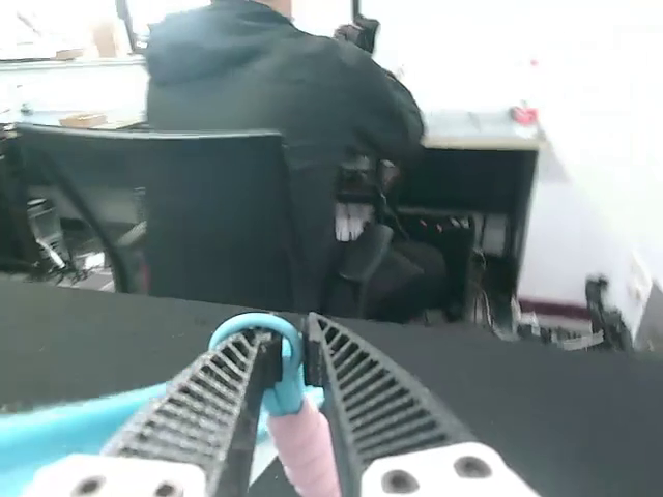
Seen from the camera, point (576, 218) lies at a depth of 130.4 cm.
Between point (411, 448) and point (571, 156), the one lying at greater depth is point (571, 156).
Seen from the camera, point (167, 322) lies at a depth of 48.5 cm.
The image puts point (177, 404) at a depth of 9.3 cm.
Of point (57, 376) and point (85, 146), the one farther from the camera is point (85, 146).
